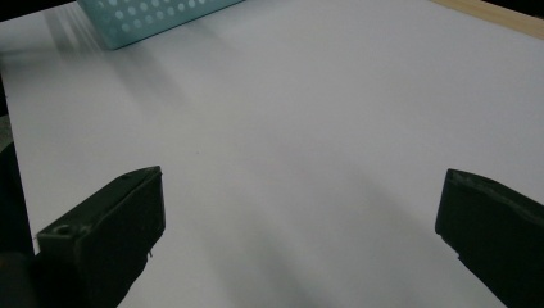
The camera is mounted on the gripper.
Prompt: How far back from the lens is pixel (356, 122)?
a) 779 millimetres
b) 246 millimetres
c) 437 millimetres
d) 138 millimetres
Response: b)

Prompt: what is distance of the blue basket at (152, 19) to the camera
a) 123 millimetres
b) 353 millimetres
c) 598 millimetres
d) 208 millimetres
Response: b)

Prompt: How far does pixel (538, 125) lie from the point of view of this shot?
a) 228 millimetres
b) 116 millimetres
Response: a)

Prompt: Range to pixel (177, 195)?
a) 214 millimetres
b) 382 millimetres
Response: a)

